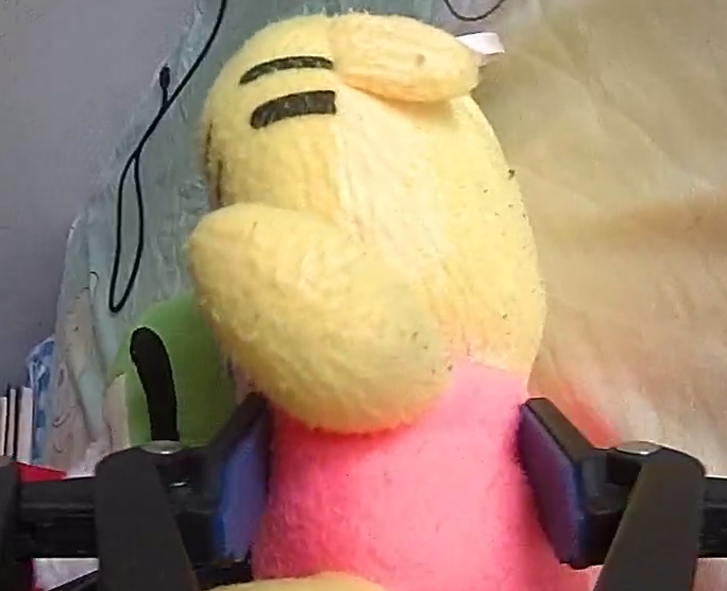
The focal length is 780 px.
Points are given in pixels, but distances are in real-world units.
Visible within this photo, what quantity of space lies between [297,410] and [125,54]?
618 mm

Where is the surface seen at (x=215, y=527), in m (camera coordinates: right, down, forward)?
(-0.018, 0.028, 0.092)

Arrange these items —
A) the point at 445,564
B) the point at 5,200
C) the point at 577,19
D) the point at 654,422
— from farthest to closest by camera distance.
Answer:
the point at 5,200
the point at 577,19
the point at 654,422
the point at 445,564

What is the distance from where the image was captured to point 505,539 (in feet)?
0.379

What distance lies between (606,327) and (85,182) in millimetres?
709

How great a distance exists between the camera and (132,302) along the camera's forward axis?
548 millimetres

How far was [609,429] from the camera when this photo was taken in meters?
0.174

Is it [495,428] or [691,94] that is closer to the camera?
[495,428]

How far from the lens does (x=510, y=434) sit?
125 mm

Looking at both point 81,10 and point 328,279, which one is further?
point 81,10

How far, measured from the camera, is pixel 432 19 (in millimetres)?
283

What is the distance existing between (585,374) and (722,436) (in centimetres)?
4.3

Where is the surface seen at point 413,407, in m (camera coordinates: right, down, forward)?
(0.008, 0.017, 0.120)

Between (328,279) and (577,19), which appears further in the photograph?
(577,19)

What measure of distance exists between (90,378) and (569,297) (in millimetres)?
476

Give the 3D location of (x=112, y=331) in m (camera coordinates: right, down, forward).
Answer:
(-0.189, 0.029, 0.576)

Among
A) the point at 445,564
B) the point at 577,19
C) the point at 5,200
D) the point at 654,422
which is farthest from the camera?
the point at 5,200

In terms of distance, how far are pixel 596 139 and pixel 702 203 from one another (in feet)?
0.136

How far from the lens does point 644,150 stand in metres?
0.183

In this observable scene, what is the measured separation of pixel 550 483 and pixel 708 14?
127mm

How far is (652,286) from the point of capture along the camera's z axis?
0.172 meters

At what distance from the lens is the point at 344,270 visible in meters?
0.115

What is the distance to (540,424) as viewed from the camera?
0.118 metres
